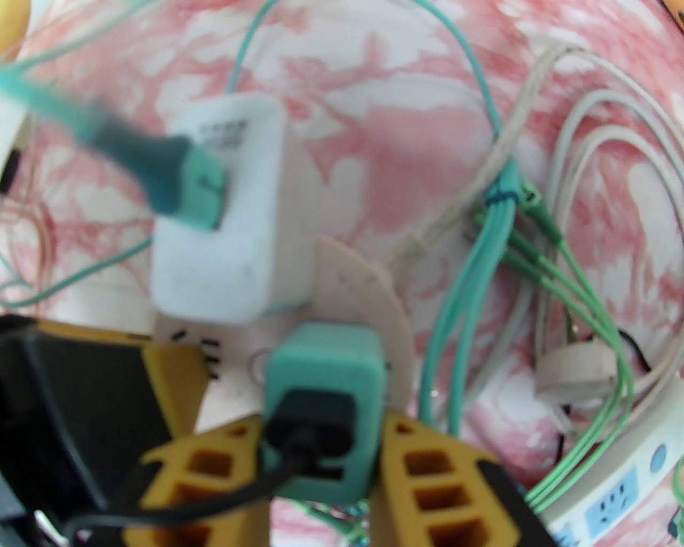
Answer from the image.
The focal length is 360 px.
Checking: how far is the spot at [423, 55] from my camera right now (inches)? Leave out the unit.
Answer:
5.7
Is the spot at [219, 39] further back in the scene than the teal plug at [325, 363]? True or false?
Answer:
true
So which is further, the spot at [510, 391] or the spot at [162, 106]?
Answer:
spot at [162, 106]
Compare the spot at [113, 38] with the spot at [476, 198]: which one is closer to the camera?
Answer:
spot at [476, 198]
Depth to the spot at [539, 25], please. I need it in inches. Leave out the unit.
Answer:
5.2
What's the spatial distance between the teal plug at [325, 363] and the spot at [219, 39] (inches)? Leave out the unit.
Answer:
7.1
